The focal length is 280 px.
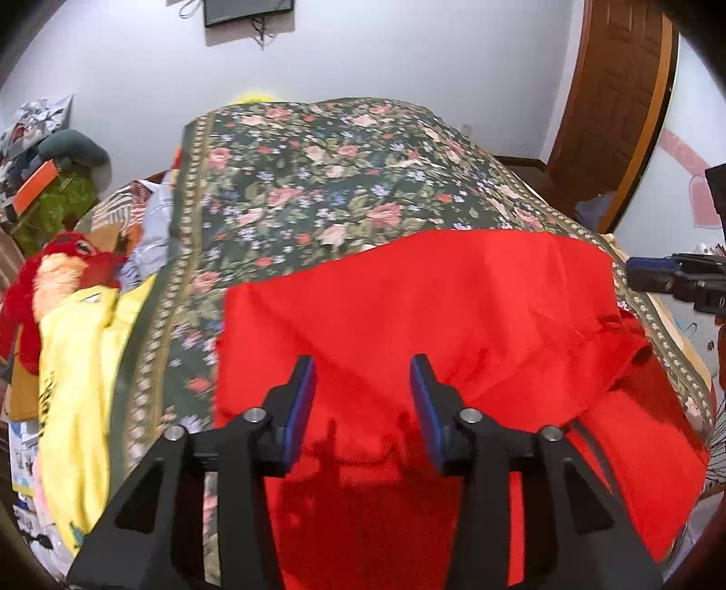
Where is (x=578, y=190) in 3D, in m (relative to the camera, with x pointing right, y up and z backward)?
(1.554, 0.749, -1.463)

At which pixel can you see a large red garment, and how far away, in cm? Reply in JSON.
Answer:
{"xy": [431, 318], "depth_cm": 23.3}

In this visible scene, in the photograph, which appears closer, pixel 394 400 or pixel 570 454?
pixel 570 454

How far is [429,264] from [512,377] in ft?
0.429

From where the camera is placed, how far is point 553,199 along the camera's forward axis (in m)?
1.476

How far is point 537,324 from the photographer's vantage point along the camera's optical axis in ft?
0.709

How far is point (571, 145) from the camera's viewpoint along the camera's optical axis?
1.366m

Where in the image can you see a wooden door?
(613,105)

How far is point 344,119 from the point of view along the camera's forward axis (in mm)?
574

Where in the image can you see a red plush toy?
(50,277)

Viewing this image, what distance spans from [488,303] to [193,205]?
1.485 feet

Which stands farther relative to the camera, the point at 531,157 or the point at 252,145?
the point at 531,157

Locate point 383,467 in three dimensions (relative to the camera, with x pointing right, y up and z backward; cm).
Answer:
(1.3, -11.6, -16.0)

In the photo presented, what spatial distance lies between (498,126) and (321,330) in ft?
6.378

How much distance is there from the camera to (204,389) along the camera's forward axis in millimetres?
213

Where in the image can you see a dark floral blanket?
(327,182)

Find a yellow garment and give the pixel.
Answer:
(77, 363)

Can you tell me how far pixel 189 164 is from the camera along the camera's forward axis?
40.4 cm

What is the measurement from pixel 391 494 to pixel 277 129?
0.614 m

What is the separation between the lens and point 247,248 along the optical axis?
1.190 feet

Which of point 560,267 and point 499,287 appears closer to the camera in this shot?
point 499,287

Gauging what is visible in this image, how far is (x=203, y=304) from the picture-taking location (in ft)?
0.962
